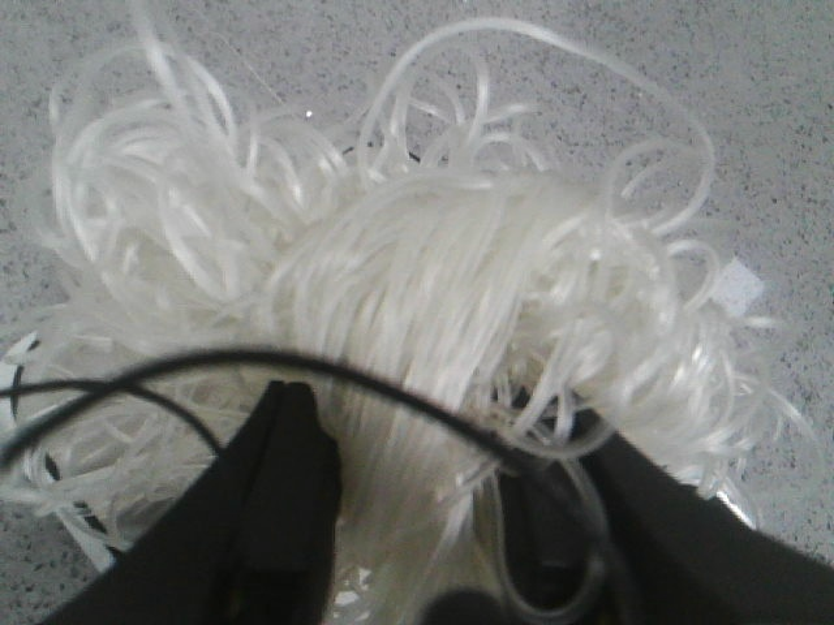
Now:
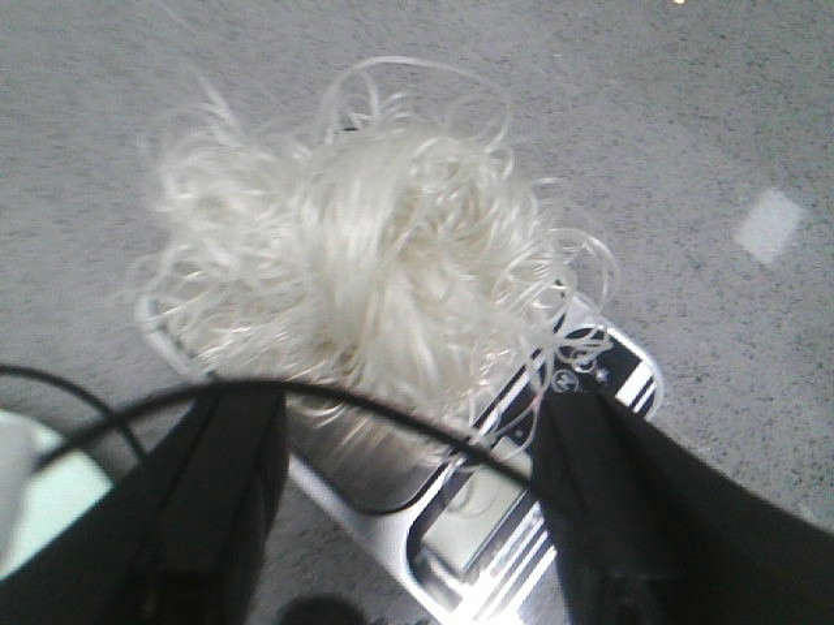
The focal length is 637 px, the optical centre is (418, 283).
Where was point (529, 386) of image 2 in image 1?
hidden
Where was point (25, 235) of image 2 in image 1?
out of view
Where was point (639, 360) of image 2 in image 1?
hidden
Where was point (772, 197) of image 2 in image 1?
out of view
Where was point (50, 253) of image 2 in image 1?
out of view
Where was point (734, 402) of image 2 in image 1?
out of view
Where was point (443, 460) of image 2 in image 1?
out of view
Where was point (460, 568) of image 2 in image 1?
out of view
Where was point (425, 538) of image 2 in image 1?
out of view
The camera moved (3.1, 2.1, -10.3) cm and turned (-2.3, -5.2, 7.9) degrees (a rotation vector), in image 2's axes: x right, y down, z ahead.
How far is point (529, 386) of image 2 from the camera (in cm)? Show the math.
Same point in image 1: hidden, so can't triangulate
Estimated depth ≈ 28.7 cm
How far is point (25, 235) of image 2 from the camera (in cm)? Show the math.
Same point in image 1: out of view, so can't triangulate
Estimated depth ≈ 31.5 cm
